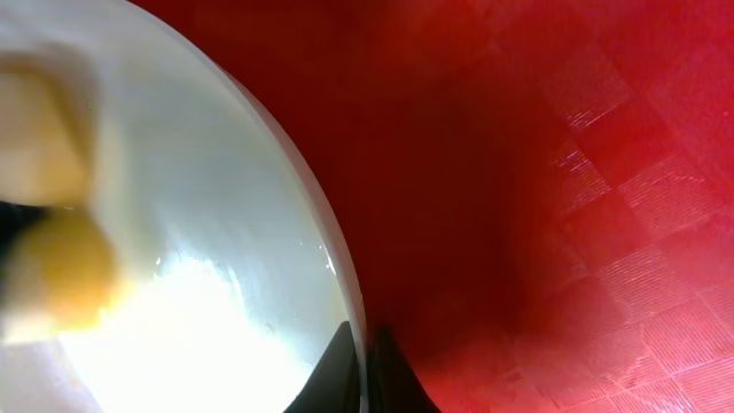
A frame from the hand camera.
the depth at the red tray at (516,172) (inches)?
3.2 inches

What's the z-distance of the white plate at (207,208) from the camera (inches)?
4.6 inches

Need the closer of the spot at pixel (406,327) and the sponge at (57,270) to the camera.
The spot at pixel (406,327)

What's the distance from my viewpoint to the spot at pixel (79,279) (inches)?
5.7 inches

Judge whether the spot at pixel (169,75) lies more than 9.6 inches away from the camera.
No

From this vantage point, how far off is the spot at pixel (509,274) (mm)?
86 millimetres

